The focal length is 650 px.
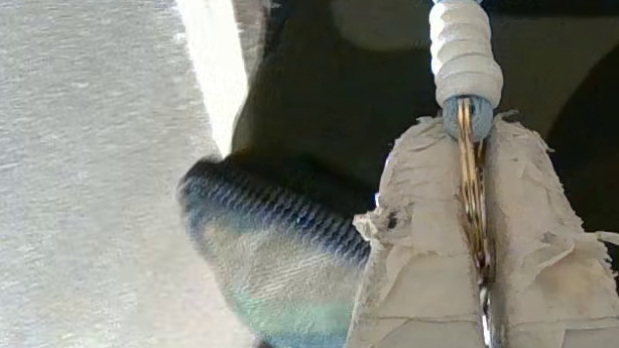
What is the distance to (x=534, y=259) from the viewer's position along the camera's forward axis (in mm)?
86

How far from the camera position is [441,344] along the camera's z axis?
0.08 meters

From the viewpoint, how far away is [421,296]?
83mm

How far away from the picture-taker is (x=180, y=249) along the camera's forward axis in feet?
1.45

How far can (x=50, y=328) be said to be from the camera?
1.135 ft

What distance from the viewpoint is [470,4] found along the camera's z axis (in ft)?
0.39

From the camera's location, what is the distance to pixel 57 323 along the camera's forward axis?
1.146 feet

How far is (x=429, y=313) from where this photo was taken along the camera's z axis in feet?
0.27
